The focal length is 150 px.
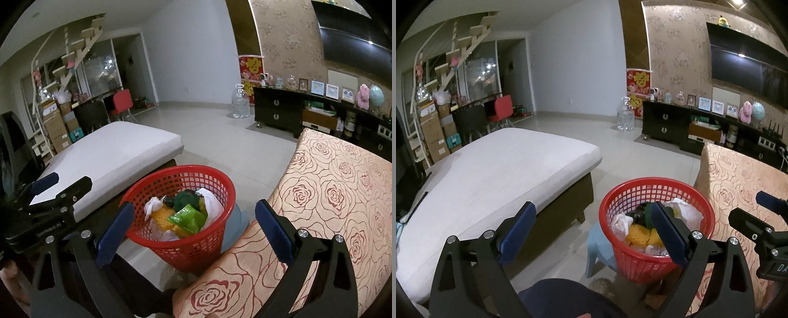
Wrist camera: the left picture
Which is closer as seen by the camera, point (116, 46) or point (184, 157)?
point (184, 157)

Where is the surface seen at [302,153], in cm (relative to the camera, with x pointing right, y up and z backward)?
(33.5, 2.5, -38.3)

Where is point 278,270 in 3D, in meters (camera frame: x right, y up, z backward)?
(0.128, -0.169, -0.159)

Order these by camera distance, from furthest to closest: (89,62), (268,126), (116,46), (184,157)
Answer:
(116,46), (89,62), (268,126), (184,157)

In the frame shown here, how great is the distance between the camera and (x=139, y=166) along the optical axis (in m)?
0.50

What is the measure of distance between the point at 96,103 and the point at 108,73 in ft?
4.85

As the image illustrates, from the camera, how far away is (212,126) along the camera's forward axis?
1727 mm

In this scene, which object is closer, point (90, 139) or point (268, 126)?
point (90, 139)

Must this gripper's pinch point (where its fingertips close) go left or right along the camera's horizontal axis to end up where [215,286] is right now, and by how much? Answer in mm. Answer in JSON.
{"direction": "right", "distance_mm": 29}

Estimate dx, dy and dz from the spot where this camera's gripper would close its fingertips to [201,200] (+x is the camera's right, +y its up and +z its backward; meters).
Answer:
(0.010, -0.034, -0.141)

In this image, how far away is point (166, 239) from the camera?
0.24 m

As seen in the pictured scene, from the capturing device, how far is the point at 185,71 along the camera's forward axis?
2.40 metres

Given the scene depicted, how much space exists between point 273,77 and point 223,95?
1.01 metres

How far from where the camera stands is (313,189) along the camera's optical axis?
26.7 centimetres

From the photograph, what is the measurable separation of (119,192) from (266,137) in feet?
4.25

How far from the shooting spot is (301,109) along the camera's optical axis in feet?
3.40

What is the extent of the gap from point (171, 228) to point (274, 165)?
0.92m

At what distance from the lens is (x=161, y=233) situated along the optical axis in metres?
0.27

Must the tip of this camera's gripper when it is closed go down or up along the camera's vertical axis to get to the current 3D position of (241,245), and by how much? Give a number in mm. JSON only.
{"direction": "down", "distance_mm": 104}

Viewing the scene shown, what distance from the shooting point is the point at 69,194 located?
0.11 metres

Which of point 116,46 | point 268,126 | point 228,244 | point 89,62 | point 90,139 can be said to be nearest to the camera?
point 228,244

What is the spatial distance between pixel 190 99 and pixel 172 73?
0.71 meters

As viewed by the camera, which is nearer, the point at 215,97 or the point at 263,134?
the point at 263,134

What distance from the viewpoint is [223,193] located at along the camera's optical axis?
0.911 feet

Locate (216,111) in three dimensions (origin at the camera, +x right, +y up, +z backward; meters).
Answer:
(0.326, 0.747, -2.180)

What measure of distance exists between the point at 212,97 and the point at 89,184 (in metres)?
2.46

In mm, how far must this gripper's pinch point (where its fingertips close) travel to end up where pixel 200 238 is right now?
70
